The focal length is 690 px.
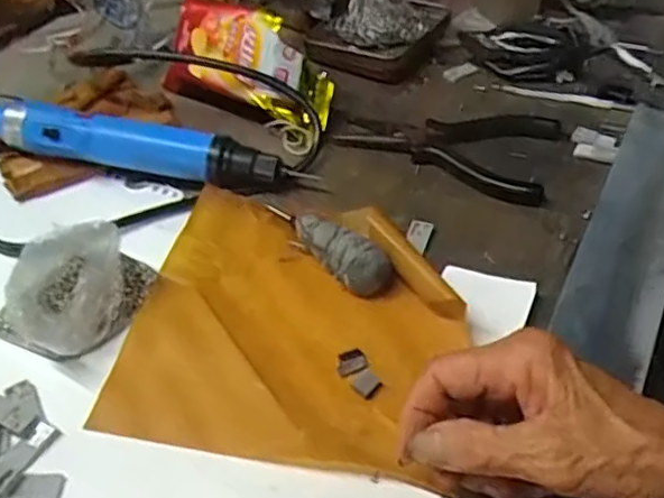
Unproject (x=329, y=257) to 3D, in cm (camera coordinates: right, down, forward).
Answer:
(-0.2, 0.5, 40.2)

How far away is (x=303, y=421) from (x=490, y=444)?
0.11m

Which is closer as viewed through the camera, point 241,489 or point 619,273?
point 241,489

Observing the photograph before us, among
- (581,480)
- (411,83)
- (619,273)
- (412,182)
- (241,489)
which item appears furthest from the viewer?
(411,83)

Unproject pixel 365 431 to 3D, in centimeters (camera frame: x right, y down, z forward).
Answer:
(1.6, 8.8, 33.7)

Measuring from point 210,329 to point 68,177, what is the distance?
203 mm

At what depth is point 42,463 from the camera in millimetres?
336

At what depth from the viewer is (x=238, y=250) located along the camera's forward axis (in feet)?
1.44

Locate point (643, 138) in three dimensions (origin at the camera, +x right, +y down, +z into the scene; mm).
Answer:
(224, -79, 498)

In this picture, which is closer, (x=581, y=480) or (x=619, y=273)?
(x=581, y=480)

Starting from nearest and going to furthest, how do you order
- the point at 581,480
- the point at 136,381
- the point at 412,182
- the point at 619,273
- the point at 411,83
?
the point at 581,480, the point at 136,381, the point at 619,273, the point at 412,182, the point at 411,83

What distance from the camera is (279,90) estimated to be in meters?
0.52

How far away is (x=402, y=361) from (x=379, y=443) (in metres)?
0.05

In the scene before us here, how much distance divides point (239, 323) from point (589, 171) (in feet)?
0.87

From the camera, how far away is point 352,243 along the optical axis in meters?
0.40

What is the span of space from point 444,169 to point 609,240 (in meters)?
0.12

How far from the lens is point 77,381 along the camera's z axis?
0.38m

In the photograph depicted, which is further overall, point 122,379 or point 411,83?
point 411,83

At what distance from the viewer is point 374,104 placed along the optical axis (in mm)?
571

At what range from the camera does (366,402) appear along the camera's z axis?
350 millimetres

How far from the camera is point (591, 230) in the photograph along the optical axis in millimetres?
436

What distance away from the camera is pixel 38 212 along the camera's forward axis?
48.5 cm

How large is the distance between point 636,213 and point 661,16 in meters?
0.31
